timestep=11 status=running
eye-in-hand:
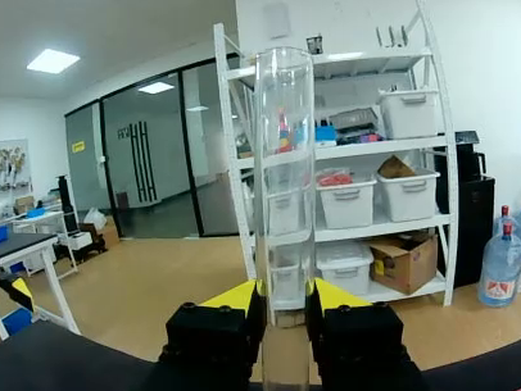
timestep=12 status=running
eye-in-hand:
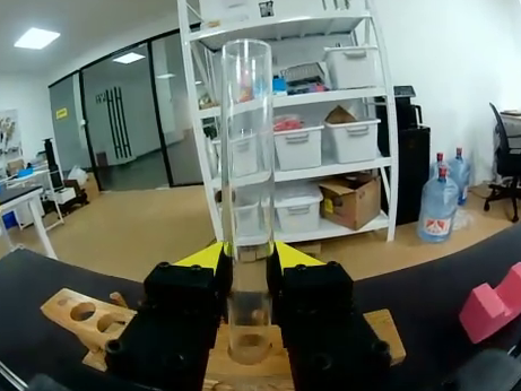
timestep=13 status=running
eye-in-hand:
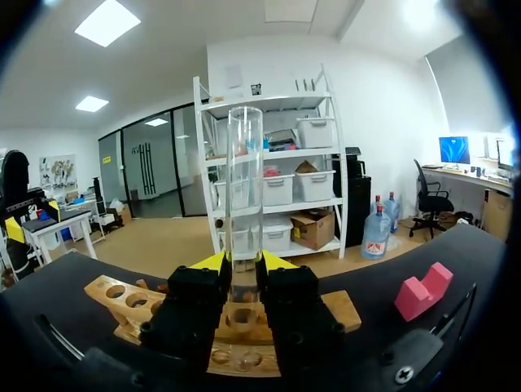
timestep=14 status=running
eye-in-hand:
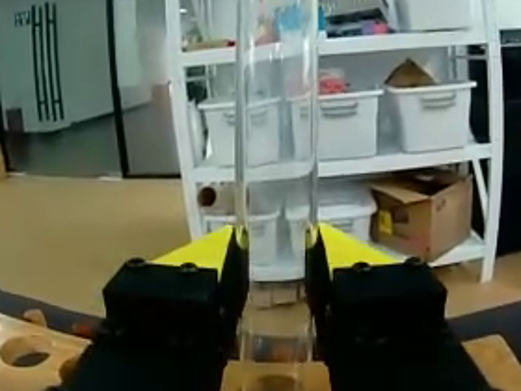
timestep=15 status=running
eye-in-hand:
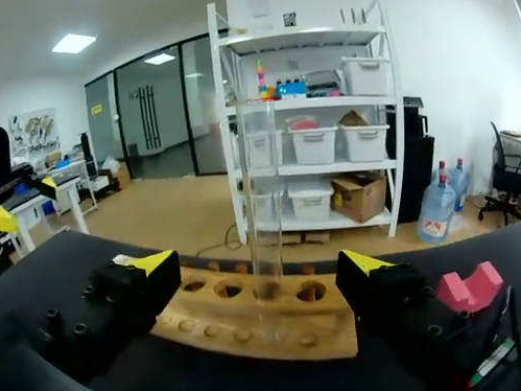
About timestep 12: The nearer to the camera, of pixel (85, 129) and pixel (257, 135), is pixel (257, 135).
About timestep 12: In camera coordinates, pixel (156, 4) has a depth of 2.23m.
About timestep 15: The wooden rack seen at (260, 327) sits 0.18m from the camera.
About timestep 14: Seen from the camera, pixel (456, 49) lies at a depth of 1.55m.
